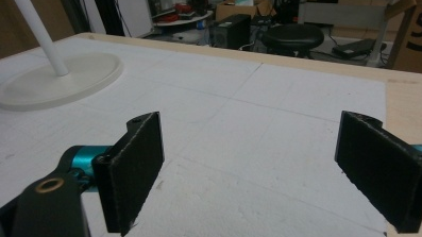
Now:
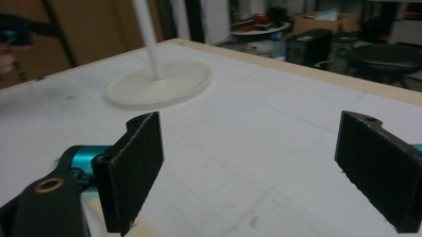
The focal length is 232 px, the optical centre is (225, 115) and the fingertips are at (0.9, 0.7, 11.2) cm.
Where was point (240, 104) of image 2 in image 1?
[151, 88]
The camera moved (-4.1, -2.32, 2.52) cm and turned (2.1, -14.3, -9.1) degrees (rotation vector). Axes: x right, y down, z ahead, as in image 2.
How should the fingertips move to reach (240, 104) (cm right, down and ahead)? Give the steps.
Same point in image 1: (151, 88)
Lens distortion: small
Without the rotation = (151, 88) rotated by (-2.1, 14.3, 9.1) degrees = (215, 91)
Shift in x = 215 - 240 = -25 px
Pixels from centre = 215 - 225 = -10 px
Depth = (focal length * move right - pixels from centre * move ahead) / shift = (232 * (-4.1) - (-10) * 2.52) / (-25) = (-951.2 - (-25.2)) / (-25) = -926 / (-25) = 37.0 cm
Right of the camera = (x - centre x) * depth / focal length = (240 - 225) * 37.0 / 232 = 2.4 cm
Down from the camera = (y - centre y) * depth / focal length = (104 - 115) * 37.0 / 232 = -1.8 cm
Offset = (right, down, depth) - fingertips = (2.4, -1.8, 37.0) - (0.9, 0.7, 11.2) = (1.5, -2.5, 25.8) cm
Between the fingers? no
